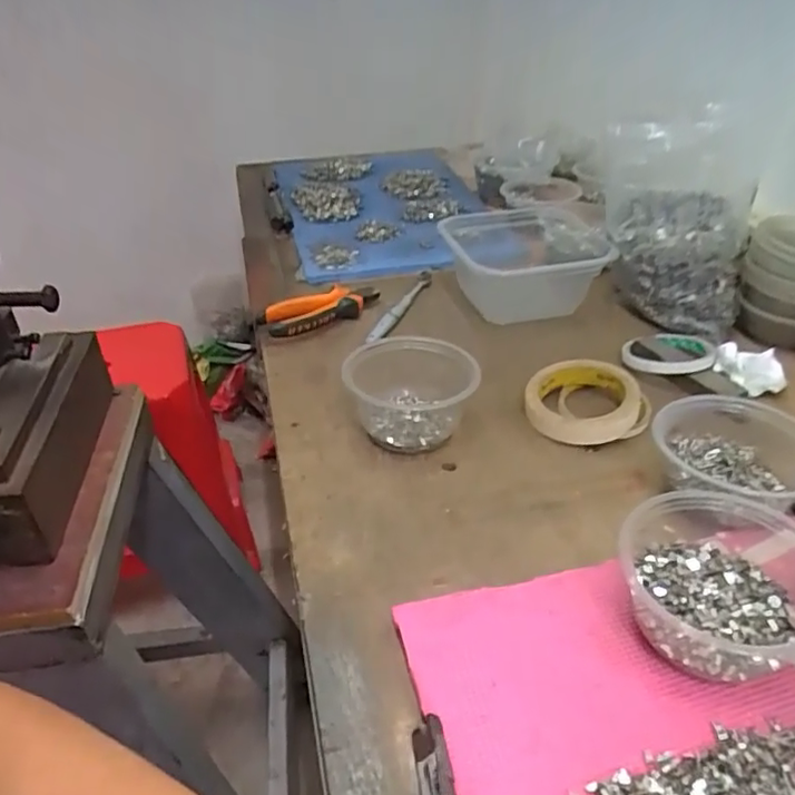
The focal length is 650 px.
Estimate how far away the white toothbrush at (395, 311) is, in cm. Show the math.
Edge pixels: (431, 272), (368, 343)
Actual size parallel to the image plane ~ 11.1 cm
Size in pixels = sqrt((431 - 368)**2 + (343 - 272)**2) = 95 px
Distance from the camera = focal length * actual size / size in pixels = 650 * 11.1 / 95 = 75.9 cm
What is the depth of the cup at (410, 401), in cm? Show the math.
Edge pixels: (341, 376), (481, 376)
Actual size parallel to the image plane ~ 12.5 cm
Size in pixels = 481 - 341 = 140 px
Distance from the camera = focal length * actual size / size in pixels = 650 * 12.5 / 140 = 58.0 cm
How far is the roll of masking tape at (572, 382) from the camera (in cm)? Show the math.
Edge pixels: (524, 402), (648, 402)
Actual size parallel to the image plane ~ 11.4 cm
Size in pixels = 648 - 524 = 124 px
Distance from the camera = focal length * actual size / size in pixels = 650 * 11.4 / 124 = 59.8 cm
